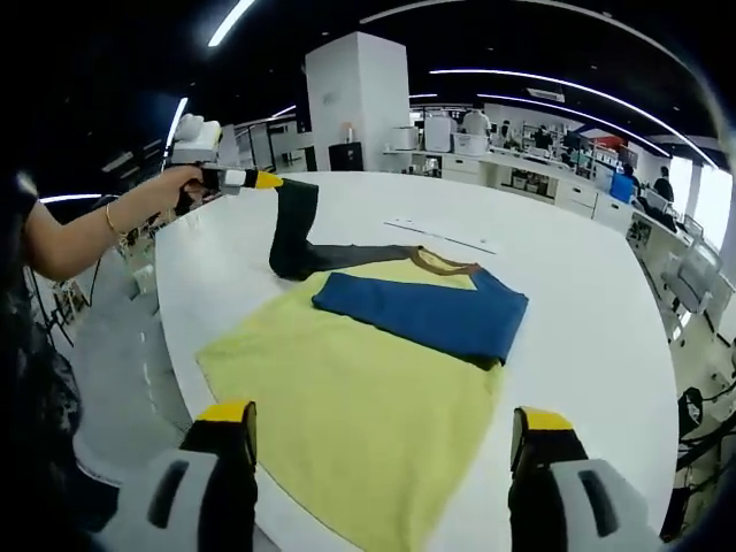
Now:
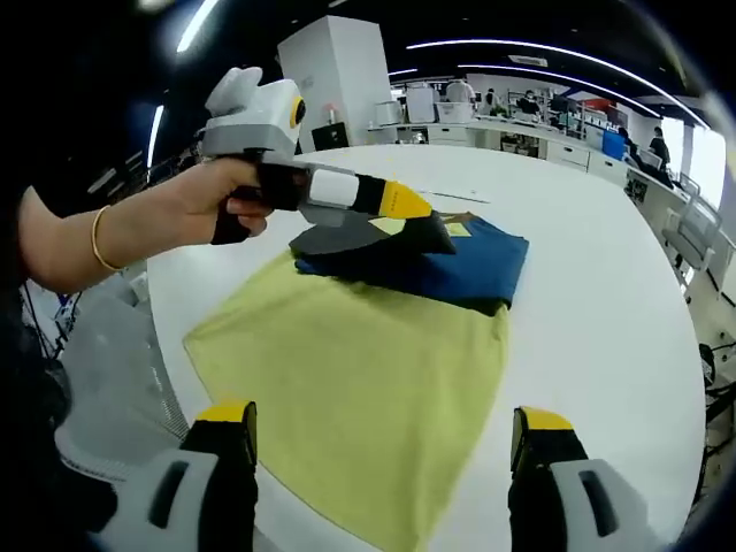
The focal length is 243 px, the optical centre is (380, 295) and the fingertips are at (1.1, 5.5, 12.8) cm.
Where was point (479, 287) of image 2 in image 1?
[477, 343]
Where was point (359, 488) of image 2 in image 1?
[359, 504]
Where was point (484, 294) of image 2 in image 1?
[482, 351]
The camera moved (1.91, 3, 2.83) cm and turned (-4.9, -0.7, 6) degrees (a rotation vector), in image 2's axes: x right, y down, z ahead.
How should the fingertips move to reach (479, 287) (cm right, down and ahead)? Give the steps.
In image 1: (477, 343)
Lens distortion: too large to triangulate
Depth by eye ≈ 25.0 cm
Right of the camera ≈ 10.8 cm
Down from the camera ≈ -0.9 cm
From the fingertips = (right, down, depth) − fingertips = (10.8, -0.9, 25.0) − (1.1, 5.5, 12.8) = (9.7, -6.4, 12.2) cm
If I closed now, would that point be between the fingertips? no
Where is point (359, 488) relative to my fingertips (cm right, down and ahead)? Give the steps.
In image 1: (359, 504)
Lens distortion: too large to triangulate
Depth by eye ≈ 13.4 cm
Right of the camera ≈ -1.5 cm
Down from the camera ≈ 13.9 cm
From the fingertips = (right, down, depth) − fingertips = (-1.5, 13.9, 13.4) − (1.1, 5.5, 12.8) = (-2.6, 8.4, 0.6) cm
If I closed now, would that point be between the fingertips? no
